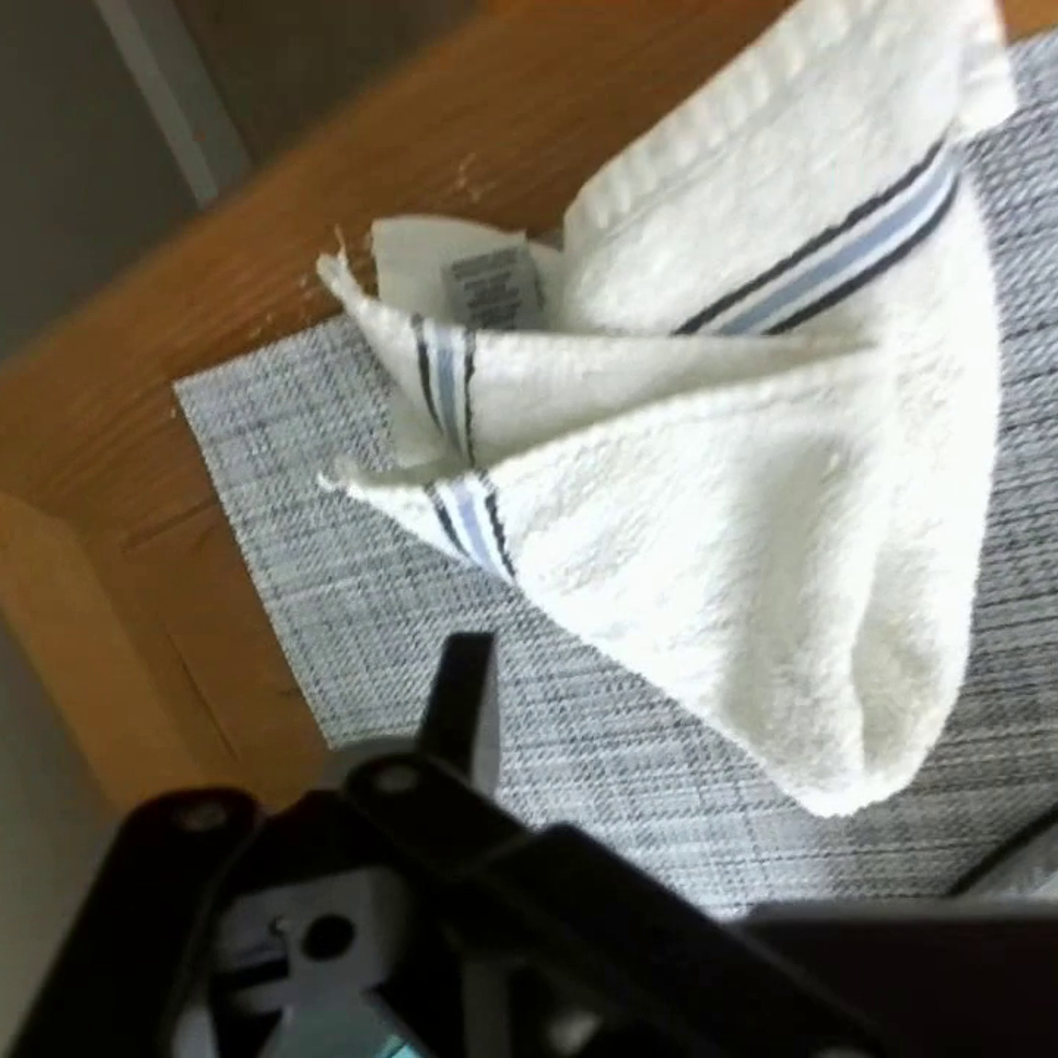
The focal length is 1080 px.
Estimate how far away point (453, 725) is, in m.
0.129
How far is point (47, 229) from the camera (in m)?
0.878
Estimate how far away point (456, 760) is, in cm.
12.5
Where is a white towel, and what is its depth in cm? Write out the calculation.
Pixel: (695, 457)
Endpoints: (394, 383), (996, 412)
Span in pixels = sqrt((996 - 394)^2 + (412 - 383)^2) = 603 px
Actual span: about 15.4 cm
Distance from the camera = focal length * actual span / span in pixels = 1080 * 15.4 / 603 = 27.6 cm
